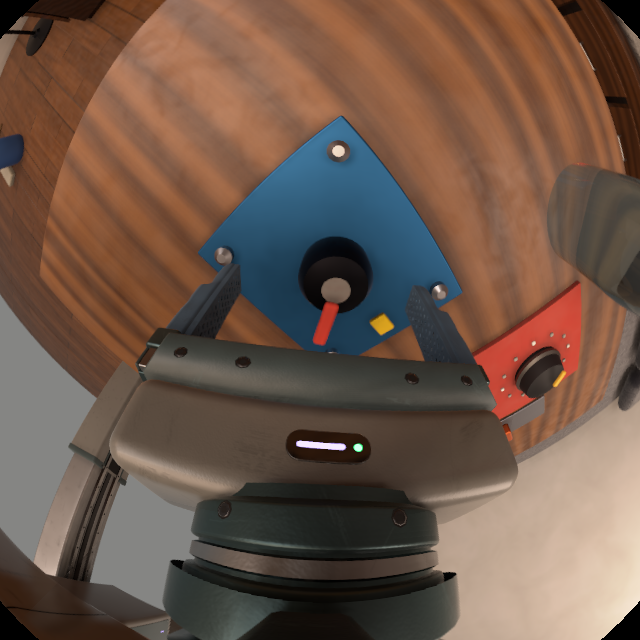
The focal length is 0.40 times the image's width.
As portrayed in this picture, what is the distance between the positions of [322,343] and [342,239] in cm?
7.9

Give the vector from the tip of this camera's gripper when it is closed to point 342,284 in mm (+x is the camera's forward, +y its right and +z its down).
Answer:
(9, 11, -3)

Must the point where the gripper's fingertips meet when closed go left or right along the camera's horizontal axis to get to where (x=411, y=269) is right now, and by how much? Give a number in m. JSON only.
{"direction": "right", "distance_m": 0.072}

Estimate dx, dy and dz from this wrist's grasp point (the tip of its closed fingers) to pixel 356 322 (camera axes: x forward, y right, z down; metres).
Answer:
(0.071, 0.030, 0.024)

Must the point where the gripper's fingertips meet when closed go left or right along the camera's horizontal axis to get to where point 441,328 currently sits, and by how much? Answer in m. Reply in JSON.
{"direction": "right", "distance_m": 0.058}

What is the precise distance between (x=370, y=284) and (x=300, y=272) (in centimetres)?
5.1

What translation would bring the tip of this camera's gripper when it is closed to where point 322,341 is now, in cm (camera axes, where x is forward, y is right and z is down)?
(2.9, -0.2, 3.7)

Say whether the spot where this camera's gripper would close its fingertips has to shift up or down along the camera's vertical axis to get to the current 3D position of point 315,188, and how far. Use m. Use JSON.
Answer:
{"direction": "up", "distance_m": 0.072}

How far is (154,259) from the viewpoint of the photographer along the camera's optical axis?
0.690ft

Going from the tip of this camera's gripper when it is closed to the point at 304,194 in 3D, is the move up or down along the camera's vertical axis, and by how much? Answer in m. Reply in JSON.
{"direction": "up", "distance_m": 0.069}

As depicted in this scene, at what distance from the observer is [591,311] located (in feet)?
0.702

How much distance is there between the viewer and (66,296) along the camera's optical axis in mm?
240

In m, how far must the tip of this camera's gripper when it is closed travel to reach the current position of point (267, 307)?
0.084

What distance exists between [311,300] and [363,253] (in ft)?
0.167

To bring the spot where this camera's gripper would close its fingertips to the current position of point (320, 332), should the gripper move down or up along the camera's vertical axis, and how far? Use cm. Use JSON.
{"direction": "down", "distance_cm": 3.0}

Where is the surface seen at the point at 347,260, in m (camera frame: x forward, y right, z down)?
(0.167, 0.018, -0.040)

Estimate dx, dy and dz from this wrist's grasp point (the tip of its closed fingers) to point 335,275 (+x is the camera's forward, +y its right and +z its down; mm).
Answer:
(8, 7, -9)

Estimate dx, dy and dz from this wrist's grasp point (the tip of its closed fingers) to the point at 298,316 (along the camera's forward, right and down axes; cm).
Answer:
(7.0, -2.3, 1.8)

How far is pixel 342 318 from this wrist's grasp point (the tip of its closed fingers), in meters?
0.074

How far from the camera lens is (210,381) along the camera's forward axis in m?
0.064
